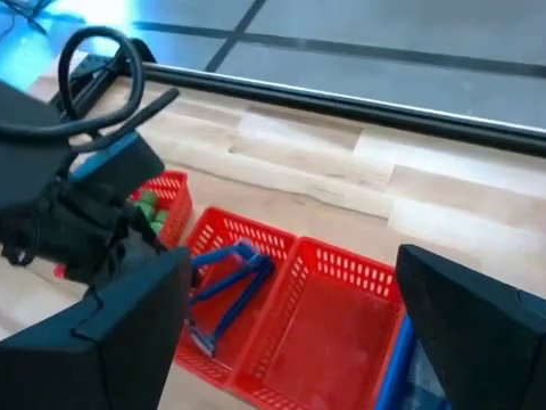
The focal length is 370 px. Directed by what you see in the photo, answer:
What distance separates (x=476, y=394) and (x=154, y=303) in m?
0.07

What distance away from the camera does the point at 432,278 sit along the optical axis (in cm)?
8.9

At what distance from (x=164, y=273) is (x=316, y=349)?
311 mm

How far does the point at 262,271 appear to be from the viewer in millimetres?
405

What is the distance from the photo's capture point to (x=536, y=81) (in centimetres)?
142.6

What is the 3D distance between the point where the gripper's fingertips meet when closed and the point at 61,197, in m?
0.19

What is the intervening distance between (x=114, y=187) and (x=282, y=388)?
0.24 metres

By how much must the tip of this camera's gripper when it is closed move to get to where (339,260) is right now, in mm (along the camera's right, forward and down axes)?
(55, 251, 35)

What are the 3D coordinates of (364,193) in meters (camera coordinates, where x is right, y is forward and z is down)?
(0.108, 0.440, -0.014)

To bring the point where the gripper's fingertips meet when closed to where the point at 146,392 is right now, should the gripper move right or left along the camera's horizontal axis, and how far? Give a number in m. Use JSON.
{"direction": "left", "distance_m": 0.035}

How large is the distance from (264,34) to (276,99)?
1509mm

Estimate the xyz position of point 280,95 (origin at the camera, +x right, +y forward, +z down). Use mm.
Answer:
(10, 529, -157)

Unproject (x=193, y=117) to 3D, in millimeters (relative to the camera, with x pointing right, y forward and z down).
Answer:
(-118, 551, -130)

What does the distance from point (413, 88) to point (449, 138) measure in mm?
1197

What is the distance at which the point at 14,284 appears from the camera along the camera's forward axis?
476 mm

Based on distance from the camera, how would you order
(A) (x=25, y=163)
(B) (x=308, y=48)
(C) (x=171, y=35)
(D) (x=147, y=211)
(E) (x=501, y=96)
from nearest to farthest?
(A) (x=25, y=163) < (D) (x=147, y=211) < (E) (x=501, y=96) < (B) (x=308, y=48) < (C) (x=171, y=35)

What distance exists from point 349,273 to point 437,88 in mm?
1382

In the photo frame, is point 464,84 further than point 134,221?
Yes

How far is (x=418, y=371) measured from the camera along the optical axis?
1.058 feet

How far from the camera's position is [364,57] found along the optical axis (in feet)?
5.44

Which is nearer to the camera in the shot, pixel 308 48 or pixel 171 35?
pixel 308 48

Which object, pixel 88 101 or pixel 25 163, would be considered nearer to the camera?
pixel 25 163

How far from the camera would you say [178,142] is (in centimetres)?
53.3

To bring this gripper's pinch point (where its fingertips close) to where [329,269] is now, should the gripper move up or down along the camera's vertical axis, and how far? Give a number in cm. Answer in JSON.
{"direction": "down", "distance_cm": 4.8}

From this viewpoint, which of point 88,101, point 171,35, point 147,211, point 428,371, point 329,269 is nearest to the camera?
point 428,371

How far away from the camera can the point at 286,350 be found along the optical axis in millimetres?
367

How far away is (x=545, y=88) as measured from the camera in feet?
4.61
